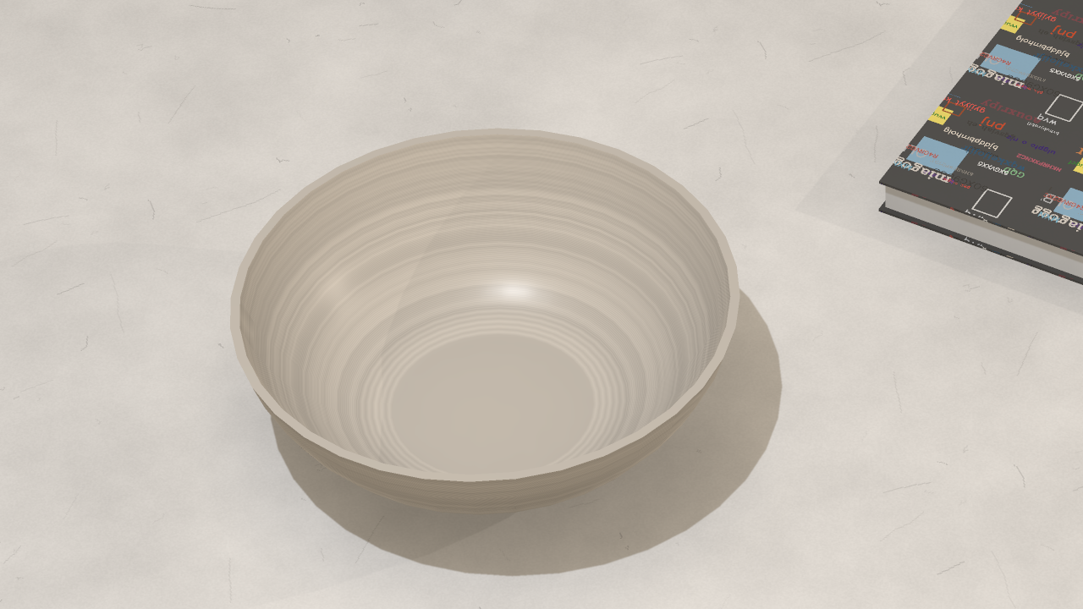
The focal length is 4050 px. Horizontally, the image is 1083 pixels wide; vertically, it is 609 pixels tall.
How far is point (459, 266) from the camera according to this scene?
4.373ft

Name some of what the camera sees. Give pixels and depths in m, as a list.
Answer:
- bowl (486,317): 1.329 m

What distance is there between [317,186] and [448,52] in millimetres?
142

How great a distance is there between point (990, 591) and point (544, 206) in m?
0.203

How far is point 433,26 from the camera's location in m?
1.446

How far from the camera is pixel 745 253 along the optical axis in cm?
135.3

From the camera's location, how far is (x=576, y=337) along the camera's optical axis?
132.0 centimetres

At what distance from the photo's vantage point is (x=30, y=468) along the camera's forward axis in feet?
4.252

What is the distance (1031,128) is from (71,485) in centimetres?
34.6

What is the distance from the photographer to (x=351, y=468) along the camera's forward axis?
1.225 metres

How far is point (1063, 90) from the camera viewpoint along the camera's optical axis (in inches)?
54.49

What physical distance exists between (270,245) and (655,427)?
152 millimetres

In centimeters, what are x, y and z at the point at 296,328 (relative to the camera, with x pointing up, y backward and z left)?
(-0.8, -130.1, 7.9)

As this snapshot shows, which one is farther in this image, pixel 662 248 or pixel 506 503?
pixel 662 248

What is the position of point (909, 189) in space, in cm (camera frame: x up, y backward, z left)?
(3.8, -135.1, -12.3)

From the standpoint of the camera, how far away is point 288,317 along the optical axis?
4.262 feet

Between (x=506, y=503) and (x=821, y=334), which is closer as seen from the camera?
(x=506, y=503)
